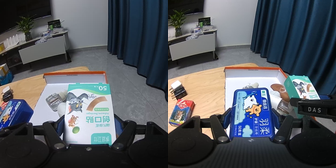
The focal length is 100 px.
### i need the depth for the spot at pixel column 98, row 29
approx. 1.65m

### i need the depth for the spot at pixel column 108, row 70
approx. 1.23m

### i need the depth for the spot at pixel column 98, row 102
approx. 0.13m

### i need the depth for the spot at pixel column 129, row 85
approx. 0.97m

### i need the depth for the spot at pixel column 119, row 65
approx. 1.33m

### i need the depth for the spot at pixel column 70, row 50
approx. 1.80m

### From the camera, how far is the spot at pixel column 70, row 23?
approx. 1.48m

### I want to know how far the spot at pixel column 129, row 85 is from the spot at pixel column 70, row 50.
approx. 1.27m

